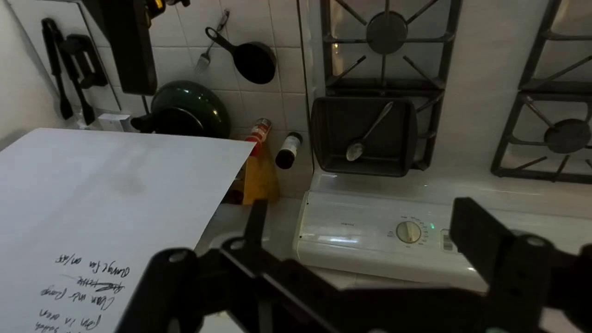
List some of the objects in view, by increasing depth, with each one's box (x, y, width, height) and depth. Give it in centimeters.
white paper sheet: [0, 129, 253, 204], 60.5 cm
black stove grate: [519, 0, 73, 93], 62.6 cm
black stove grate: [321, 0, 141, 170], 69.1 cm
black stove grate: [491, 92, 101, 92], 74.3 cm
black kitchen utensil: [205, 27, 72, 57], 75.3 cm
white gas stove: [293, 0, 299, 291], 82.5 cm
green pot: [131, 81, 100, 57], 83.0 cm
metal fork: [195, 9, 35, 65], 83.1 cm
spice bottle: [275, 132, 27, 37], 85.1 cm
black kitchen utensil: [130, 107, 75, 29], 85.2 cm
black baking pan: [311, 97, 107, 80], 85.5 cm
metal spoon: [346, 102, 48, 59], 85.7 cm
spice bottle: [245, 118, 27, 38], 86.1 cm
black kitchen utensil: [60, 34, 48, 55], 87.8 cm
black kitchen utensil: [44, 18, 51, 107], 102.7 cm
black kitchen utensil: [42, 18, 31, 101], 103.3 cm

